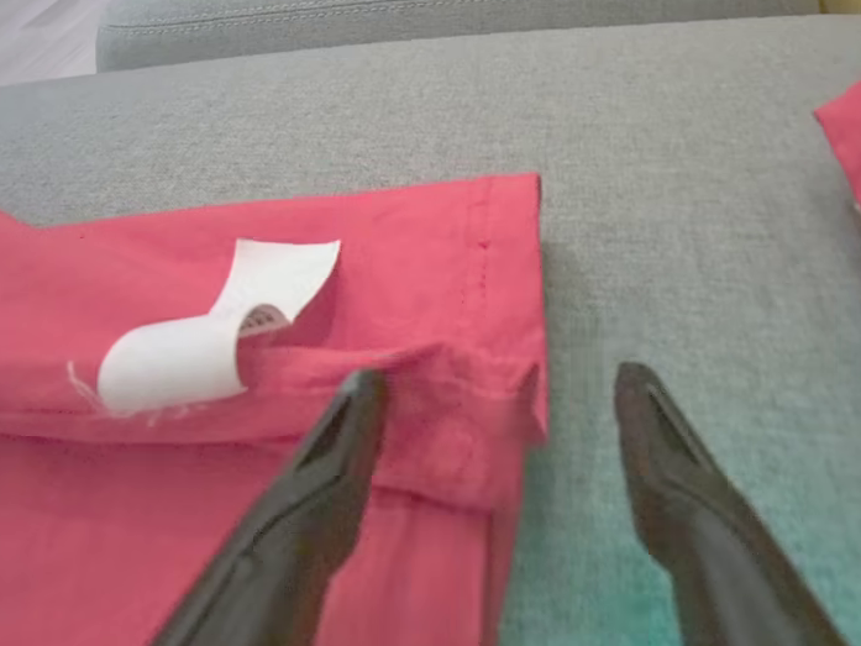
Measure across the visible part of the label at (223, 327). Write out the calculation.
Physical size ~ 5.9 cm
Endpoints: (108, 413), (339, 242)
Size in pixels = sqrt((339 - 108)**2 + (413 - 242)**2) = 287 px
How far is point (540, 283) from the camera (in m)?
0.126
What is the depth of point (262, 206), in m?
0.157
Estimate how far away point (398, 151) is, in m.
0.197
